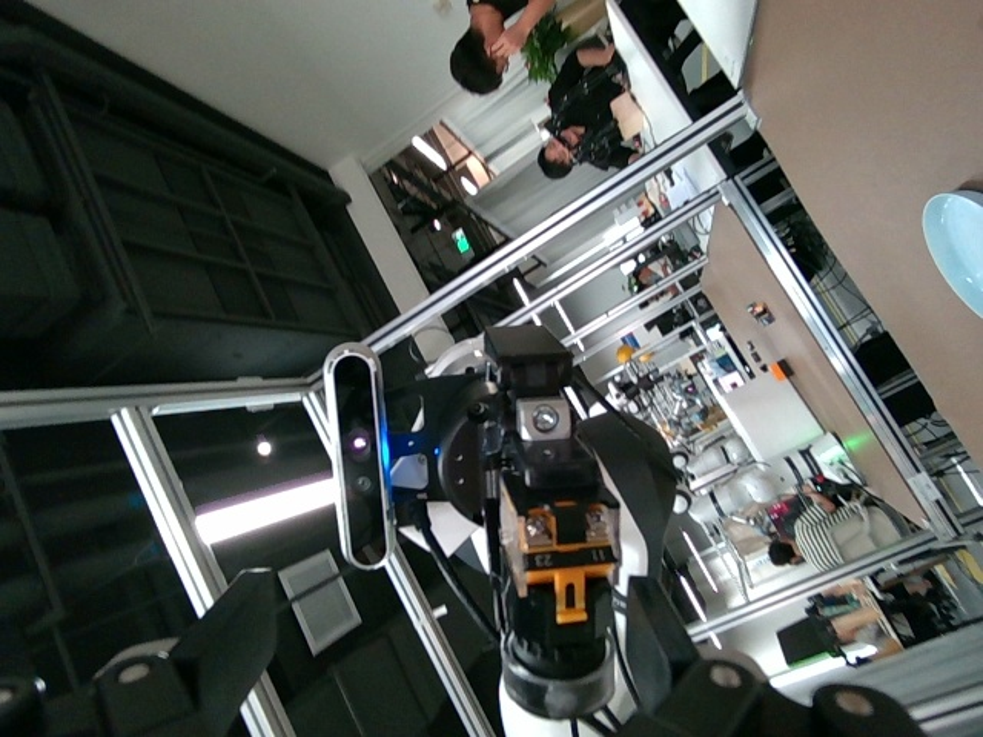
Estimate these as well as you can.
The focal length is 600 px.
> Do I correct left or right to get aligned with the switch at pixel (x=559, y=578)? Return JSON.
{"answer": "right"}
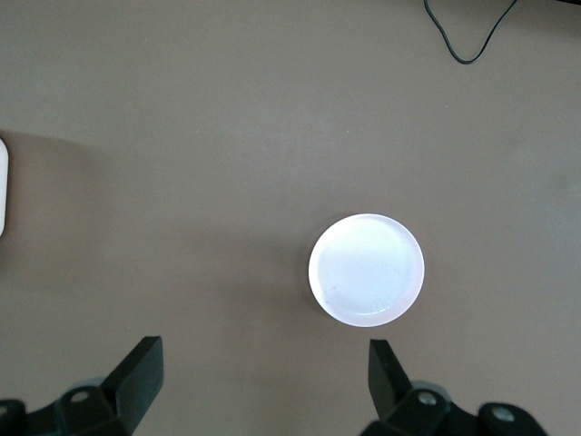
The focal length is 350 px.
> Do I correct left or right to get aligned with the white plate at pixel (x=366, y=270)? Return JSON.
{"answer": "right"}
